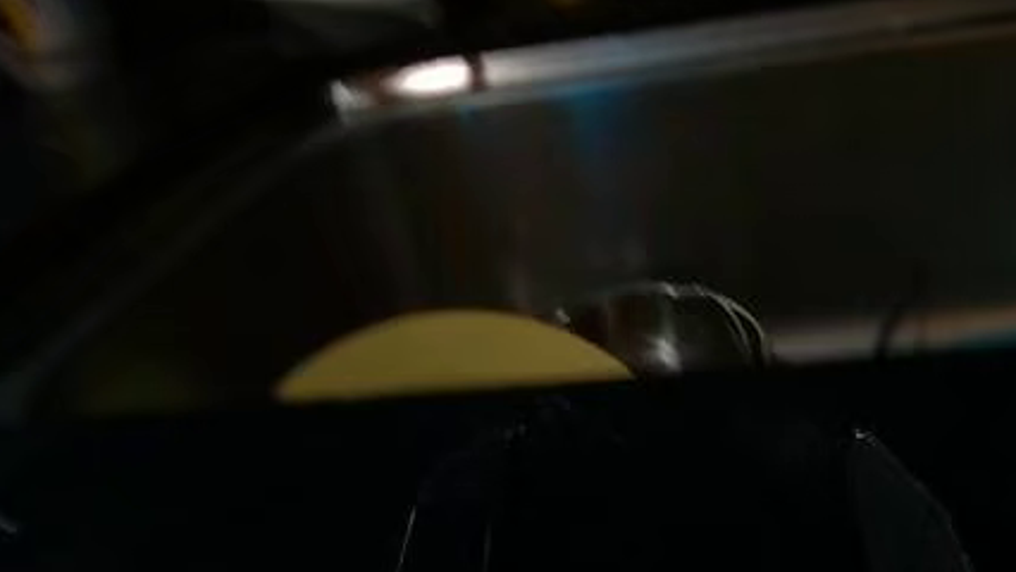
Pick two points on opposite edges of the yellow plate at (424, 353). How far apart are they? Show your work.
Real span ≈ 12.8 cm
Endpoints: (301, 362), (587, 342)
Apparent span = √((587 - 301)² + (362 - 342)²) = 287 px
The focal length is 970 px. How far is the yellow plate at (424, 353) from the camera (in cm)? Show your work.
Depth = focal length · real span / apparent span = 970 · 12.8 / 287 = 43.3 cm
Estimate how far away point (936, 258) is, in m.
0.544
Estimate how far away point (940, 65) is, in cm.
50.3
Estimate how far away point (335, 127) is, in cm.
53.2
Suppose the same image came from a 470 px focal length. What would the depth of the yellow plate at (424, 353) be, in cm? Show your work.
Depth = focal length · real span / apparent span = 470 · 12.8 / 287 = 21.0 cm
